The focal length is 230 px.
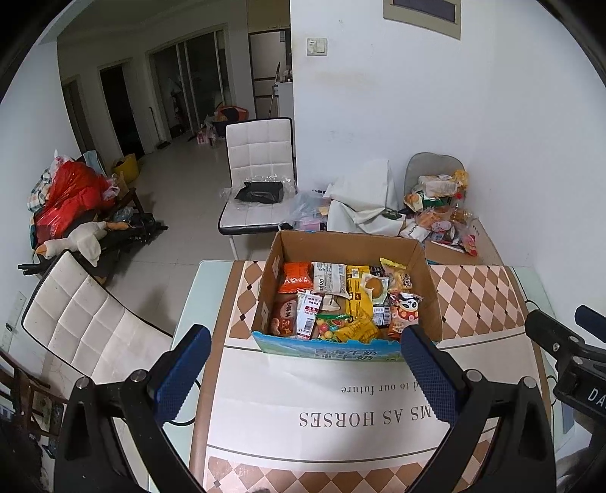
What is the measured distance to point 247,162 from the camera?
1.263 m

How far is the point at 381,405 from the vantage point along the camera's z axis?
0.353 metres

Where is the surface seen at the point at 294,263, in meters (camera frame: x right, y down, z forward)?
(-0.023, 0.014, 0.526)

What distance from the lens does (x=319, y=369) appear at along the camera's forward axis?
0.410 m

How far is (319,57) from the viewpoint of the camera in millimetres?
708

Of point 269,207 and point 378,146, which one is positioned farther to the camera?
point 269,207

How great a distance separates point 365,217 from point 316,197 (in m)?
0.251

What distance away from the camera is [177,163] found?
2701 millimetres

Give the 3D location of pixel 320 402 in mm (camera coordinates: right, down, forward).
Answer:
(28, 265, 366)

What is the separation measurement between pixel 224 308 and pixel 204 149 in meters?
3.253

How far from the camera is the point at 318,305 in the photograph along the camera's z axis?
465 mm

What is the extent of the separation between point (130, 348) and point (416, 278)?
39.73 inches

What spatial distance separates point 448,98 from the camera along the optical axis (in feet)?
2.429

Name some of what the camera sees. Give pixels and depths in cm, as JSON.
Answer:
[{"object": "white padded chair", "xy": [260, 159], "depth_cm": 125.6}, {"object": "yellow packet", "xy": [358, 294], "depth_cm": 47.2}, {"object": "worktop", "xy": [481, 292], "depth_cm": 49.9}, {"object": "orange packet", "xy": [297, 279], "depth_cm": 49.5}, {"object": "open cardboard box", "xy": [341, 245], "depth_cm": 51.7}]

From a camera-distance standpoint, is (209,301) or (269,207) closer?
(209,301)

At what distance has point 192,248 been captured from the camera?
1598 millimetres

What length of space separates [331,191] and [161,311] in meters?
1.239
